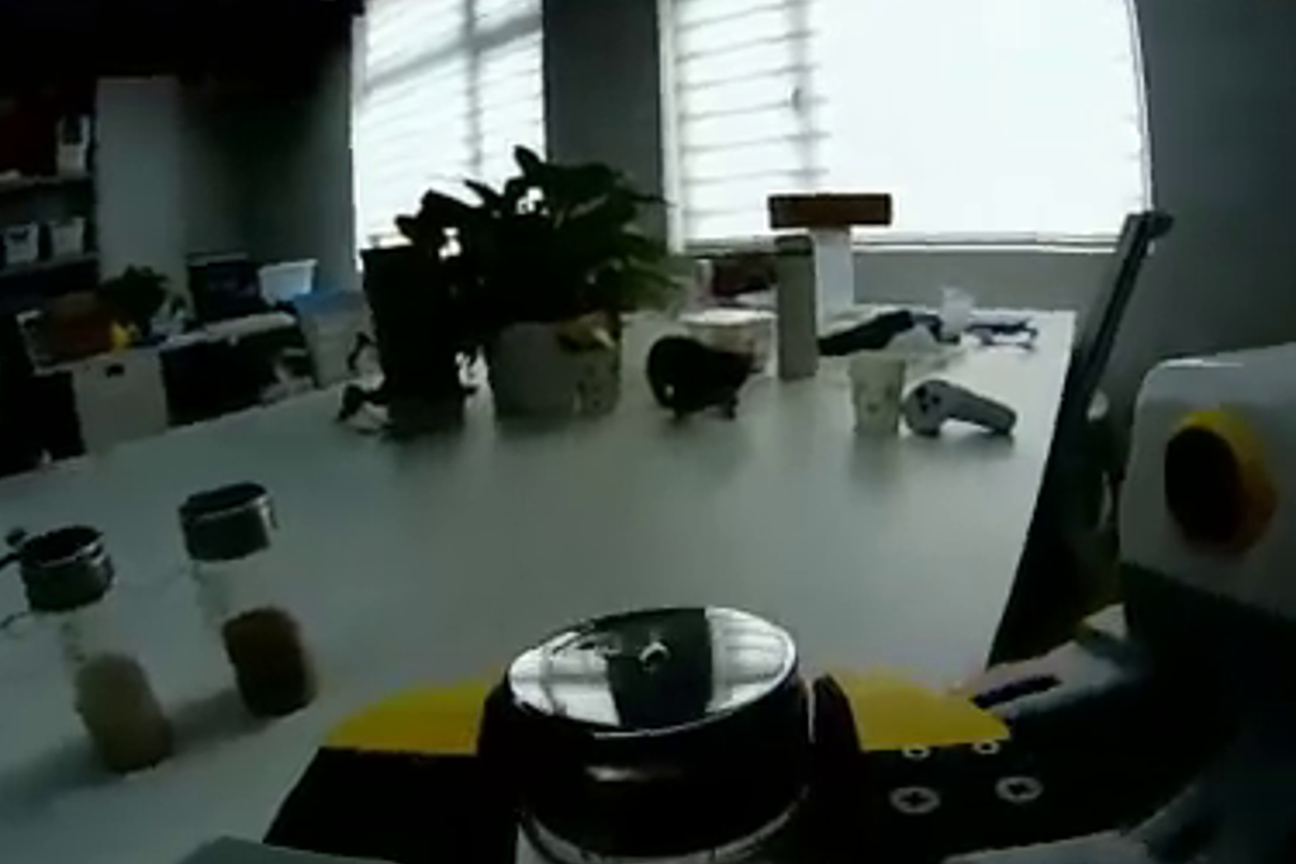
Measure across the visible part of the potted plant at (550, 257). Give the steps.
Real span ≈ 31.2 cm
Edges: (510, 180), (617, 382)
Apparent span = √((617 - 510)² + (382 - 180)²) = 229 px
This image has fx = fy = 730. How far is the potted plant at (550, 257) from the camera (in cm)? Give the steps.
Distance from the camera = focal length · real span / apparent span = 730 · 31.2 / 229 = 99.5 cm
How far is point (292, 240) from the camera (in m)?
4.47
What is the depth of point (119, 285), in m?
2.36
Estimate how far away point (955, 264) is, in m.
2.16
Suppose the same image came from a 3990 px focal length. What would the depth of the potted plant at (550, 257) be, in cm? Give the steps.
Distance from the camera = focal length · real span / apparent span = 3990 · 31.2 / 229 = 543.6 cm
